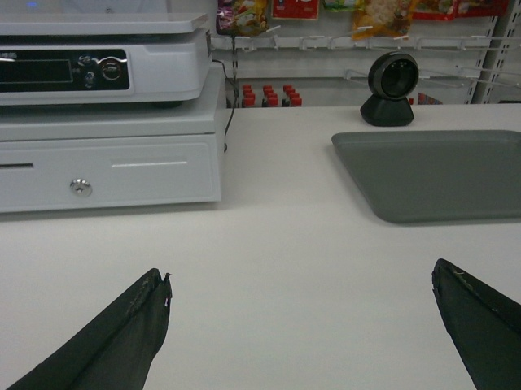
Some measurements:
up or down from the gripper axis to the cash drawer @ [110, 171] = down
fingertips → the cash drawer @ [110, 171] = 308 mm
